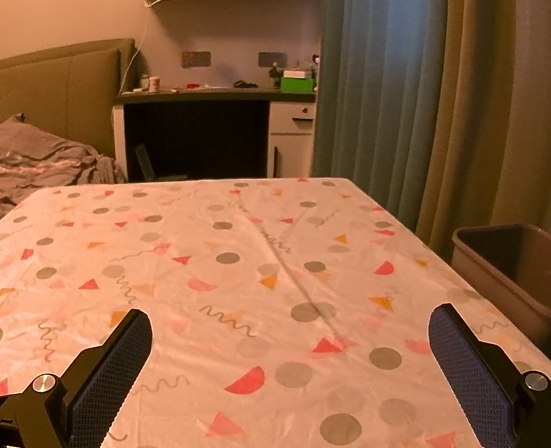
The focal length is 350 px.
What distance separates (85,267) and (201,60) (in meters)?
1.758

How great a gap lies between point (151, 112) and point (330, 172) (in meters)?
0.974

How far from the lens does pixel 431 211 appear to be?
0.707m

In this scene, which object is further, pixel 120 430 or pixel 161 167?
pixel 161 167

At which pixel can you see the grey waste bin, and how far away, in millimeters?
[536, 286], 488 millimeters

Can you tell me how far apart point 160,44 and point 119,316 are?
1.880 m

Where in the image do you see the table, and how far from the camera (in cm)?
(239, 286), 40.6 cm

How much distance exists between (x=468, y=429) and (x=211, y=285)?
316mm

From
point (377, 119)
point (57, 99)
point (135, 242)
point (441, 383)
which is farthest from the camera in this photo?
point (57, 99)

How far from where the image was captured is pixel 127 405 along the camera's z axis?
0.234 metres

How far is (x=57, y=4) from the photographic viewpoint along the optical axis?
1446 millimetres

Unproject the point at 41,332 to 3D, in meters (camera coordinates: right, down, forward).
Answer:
(-0.250, 0.116, 0.291)

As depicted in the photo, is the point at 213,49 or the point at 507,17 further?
the point at 213,49

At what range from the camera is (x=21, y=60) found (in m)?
1.472

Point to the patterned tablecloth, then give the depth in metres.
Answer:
(194, 427), 0.225 metres

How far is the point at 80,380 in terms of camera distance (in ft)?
0.227

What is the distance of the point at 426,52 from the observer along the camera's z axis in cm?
63.9

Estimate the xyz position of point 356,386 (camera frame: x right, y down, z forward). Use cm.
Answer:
(6.8, 14.1, 26.9)

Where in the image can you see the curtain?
(463, 55)

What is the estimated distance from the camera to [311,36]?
1888mm

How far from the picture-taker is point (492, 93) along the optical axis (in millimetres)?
533
